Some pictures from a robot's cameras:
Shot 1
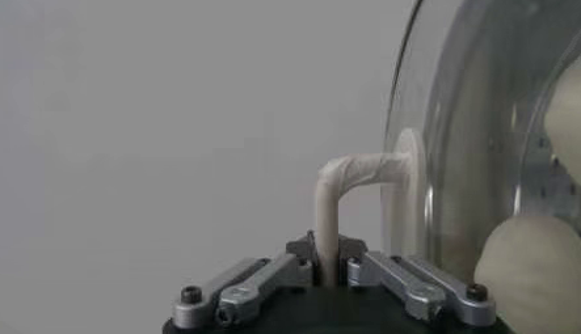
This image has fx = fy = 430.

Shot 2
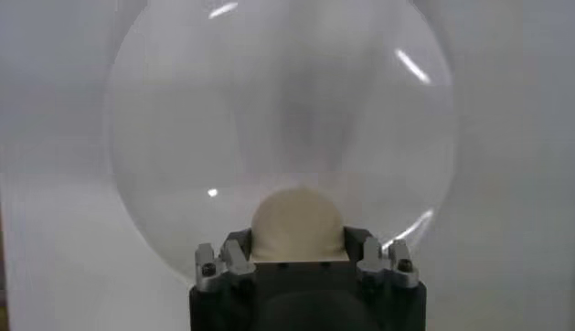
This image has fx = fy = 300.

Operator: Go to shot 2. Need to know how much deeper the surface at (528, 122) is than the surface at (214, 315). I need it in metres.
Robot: about 0.076 m
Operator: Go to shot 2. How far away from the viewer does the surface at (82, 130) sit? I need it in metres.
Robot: about 0.206 m
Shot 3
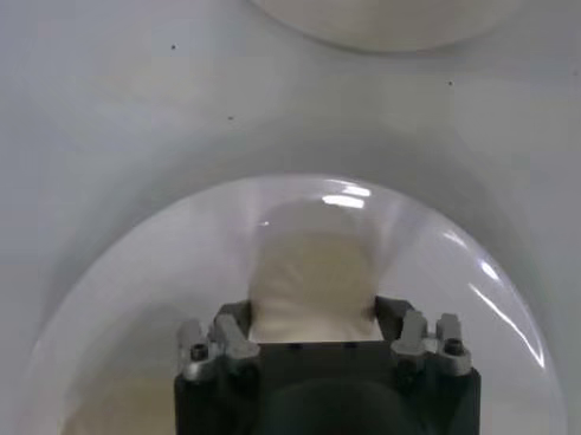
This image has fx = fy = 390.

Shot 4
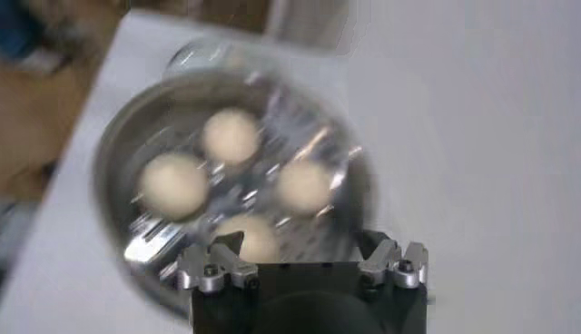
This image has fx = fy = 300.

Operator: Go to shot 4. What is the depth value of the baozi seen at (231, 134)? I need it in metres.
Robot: about 0.357 m
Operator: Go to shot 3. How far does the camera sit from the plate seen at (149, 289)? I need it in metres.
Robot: about 0.183 m
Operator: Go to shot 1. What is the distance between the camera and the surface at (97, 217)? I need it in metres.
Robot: about 0.492 m
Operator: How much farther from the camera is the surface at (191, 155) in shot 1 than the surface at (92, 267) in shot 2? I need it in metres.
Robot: 0.277 m
